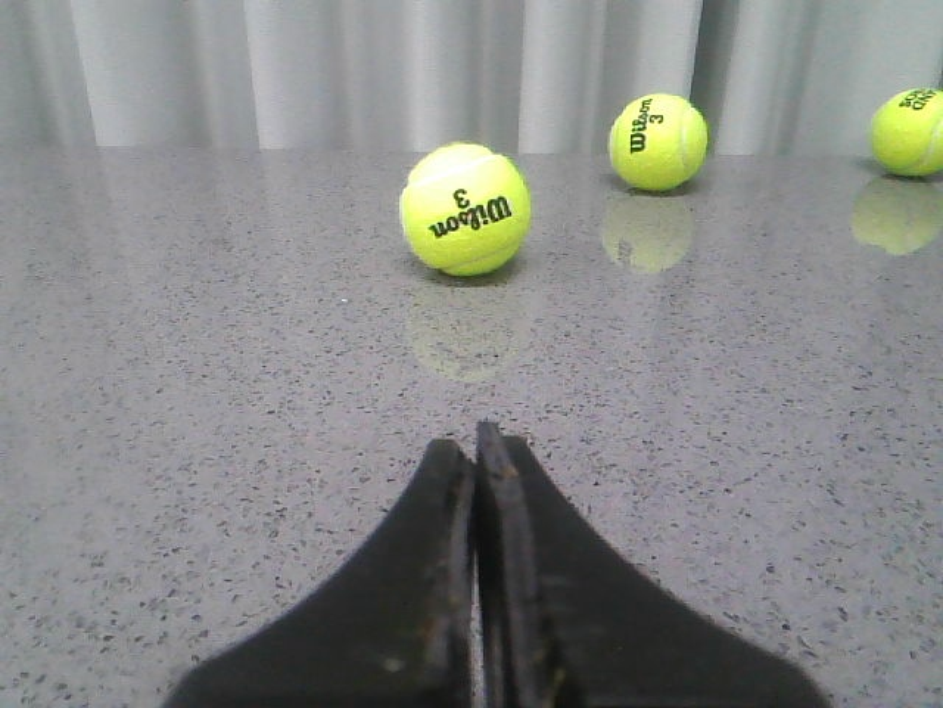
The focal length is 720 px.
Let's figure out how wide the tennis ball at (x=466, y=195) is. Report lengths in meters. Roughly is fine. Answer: About 0.07 meters
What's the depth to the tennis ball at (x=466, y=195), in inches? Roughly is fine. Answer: About 14 inches
